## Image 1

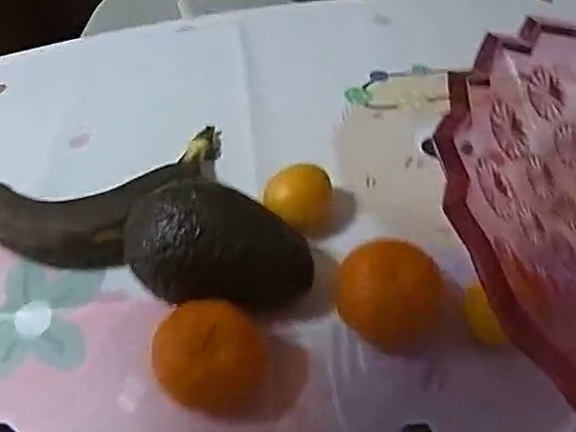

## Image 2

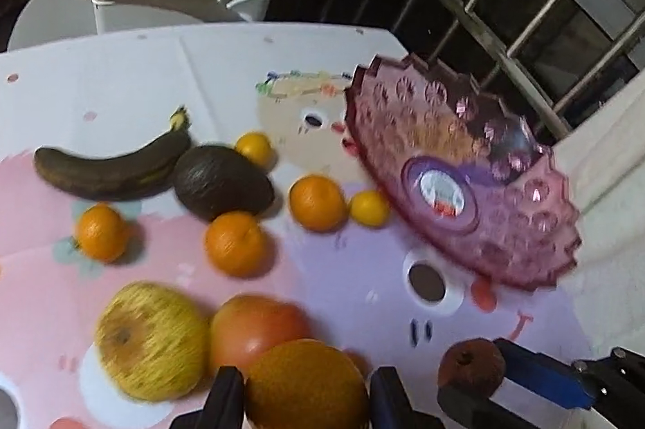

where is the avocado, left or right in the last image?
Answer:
Left
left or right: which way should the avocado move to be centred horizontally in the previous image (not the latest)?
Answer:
Right
